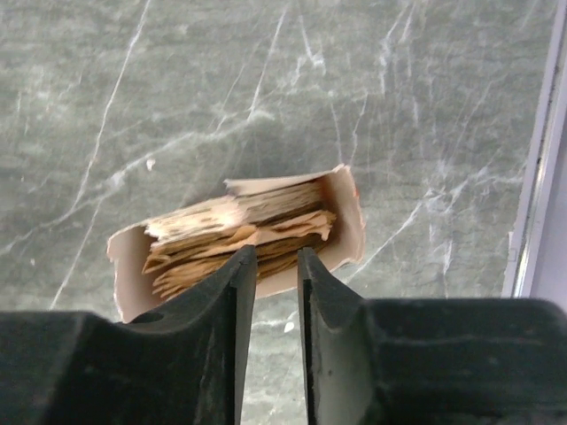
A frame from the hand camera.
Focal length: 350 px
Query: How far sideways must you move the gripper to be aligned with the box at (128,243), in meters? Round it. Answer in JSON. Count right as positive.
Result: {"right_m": -0.09}
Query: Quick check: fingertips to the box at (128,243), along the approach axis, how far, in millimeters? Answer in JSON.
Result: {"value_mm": 27}
